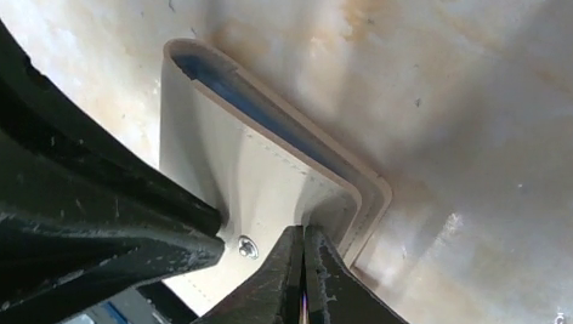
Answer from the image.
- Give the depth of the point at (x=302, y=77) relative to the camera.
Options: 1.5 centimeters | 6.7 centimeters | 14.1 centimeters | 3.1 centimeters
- 14.1 centimeters
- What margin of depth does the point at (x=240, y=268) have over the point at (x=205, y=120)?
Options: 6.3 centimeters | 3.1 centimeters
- 3.1 centimeters
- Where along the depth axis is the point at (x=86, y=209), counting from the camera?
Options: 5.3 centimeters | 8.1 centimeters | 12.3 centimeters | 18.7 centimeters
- 12.3 centimeters
